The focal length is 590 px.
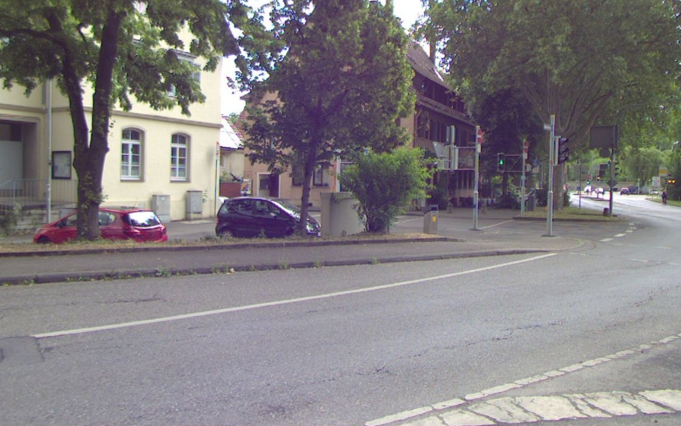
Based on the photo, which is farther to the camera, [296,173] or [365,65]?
[296,173]

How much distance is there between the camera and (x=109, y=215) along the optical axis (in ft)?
48.8

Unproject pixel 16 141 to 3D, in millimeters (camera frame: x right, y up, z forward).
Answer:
(-13478, 2855, 23559)

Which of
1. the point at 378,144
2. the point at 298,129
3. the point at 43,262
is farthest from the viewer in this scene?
the point at 298,129

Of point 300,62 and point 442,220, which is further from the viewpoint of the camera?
point 442,220

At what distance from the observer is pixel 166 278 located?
8.59 meters

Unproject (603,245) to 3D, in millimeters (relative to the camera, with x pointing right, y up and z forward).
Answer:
(7131, -828, 16382)

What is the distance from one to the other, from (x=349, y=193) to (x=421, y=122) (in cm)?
2243

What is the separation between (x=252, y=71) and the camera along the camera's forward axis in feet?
51.4

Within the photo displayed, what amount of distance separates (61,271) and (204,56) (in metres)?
5.98

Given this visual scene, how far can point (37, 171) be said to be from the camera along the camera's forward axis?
77.4ft

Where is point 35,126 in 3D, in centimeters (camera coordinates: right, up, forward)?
(-1249, 341, 2318)

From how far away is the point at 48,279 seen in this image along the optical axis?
8.15 metres

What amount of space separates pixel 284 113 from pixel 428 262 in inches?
228

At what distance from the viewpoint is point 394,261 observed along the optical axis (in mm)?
11546

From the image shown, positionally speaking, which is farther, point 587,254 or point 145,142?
point 145,142

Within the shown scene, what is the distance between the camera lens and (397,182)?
1612cm

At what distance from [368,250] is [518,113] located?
102 ft

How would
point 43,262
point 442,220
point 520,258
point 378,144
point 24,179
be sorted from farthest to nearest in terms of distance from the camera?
1. point 442,220
2. point 24,179
3. point 378,144
4. point 520,258
5. point 43,262

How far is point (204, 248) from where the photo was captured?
11.1m

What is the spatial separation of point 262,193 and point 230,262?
32.7m

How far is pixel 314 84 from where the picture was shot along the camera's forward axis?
13.9 meters

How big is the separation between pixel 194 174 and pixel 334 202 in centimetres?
1263
